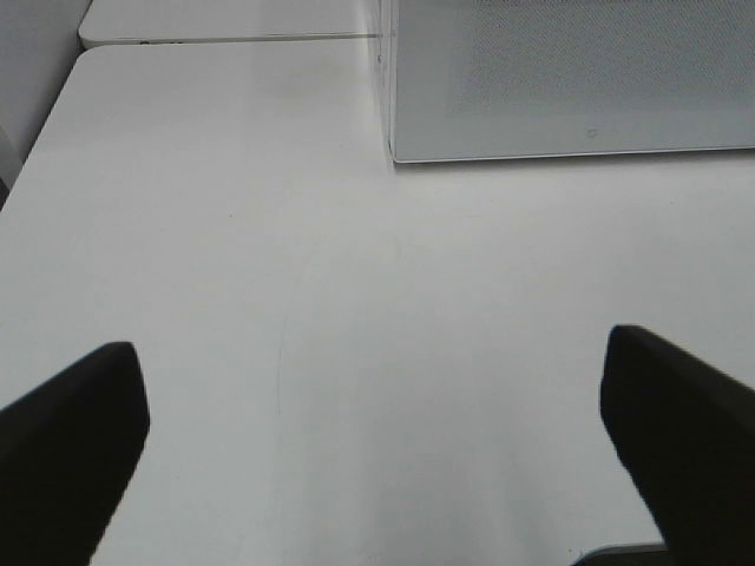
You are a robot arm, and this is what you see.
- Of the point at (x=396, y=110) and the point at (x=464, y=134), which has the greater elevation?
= point at (x=396, y=110)
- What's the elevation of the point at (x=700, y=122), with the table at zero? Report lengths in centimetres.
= 4.2
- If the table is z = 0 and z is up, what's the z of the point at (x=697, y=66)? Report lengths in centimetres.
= 9.8
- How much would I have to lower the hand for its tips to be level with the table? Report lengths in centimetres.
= 24.7
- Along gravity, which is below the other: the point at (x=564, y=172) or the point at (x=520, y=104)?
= point at (x=564, y=172)
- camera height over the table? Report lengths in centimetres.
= 35.9
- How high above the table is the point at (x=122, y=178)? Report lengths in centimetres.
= 0.0
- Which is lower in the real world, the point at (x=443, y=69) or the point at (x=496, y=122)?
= point at (x=496, y=122)
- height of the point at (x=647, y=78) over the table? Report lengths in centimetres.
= 8.9
